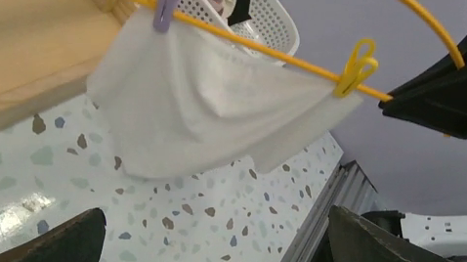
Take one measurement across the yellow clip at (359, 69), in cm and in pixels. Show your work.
Actual size ≈ 2.4 cm
Edge pixels: (346, 63), (370, 75)
Size in the image = √((370 − 346)² + (75 − 63)²) = 27 px
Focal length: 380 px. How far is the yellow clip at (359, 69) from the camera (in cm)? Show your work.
Distance = focal length × actual size / size in the image = 380 × 2.4 / 27 = 33.8 cm
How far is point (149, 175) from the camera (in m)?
0.481
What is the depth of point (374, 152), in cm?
89.7
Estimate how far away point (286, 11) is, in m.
0.845
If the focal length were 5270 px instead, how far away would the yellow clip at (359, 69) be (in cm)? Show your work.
Distance = focal length × actual size / size in the image = 5270 × 2.4 / 27 = 468.4 cm
